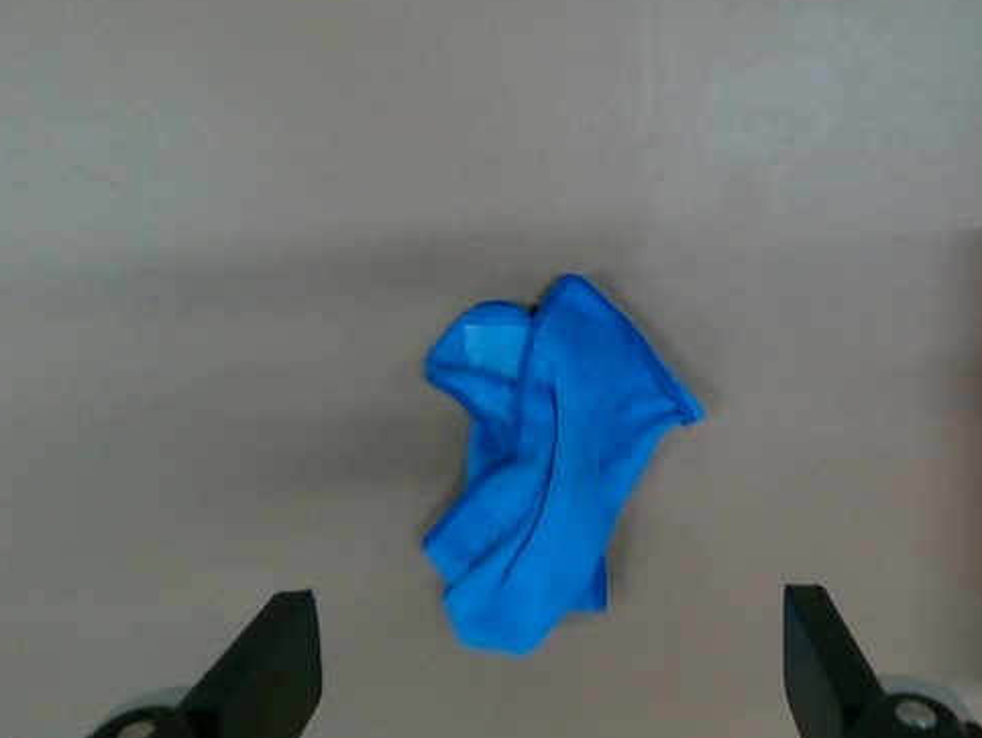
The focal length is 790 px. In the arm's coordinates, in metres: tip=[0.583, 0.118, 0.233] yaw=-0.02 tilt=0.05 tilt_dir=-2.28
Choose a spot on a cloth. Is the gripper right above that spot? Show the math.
Cloth: at (565, 392)
Going straight down, the gripper lands at: (591, 371)
Offset right in the image: about -0.012 m
Offset up in the image: about -0.008 m
Image right, in the arm's axes = (cos(yaw), sin(yaw)) = (cos(-0.02), sin(-0.02)) = (1.000, -0.020)
Image up, in the arm's axes = (-sin(yaw), cos(yaw)) = (0.020, 1.000)
Move = offset right * image right + offset up * image up = -0.012 * (1.000, -0.020) + (-0.008) * (0.020, 1.000) = (-0.012, -0.008) m
Goal = tip + move = (0.583, 0.118) + (-0.012, -0.008) = (0.571, 0.110) m
Length of the move = sqrt((-0.012)^2 + (-0.008)^2) = 0.014 m
Lined up (within 0.02 m)? 0.014 < 0.02, so yes
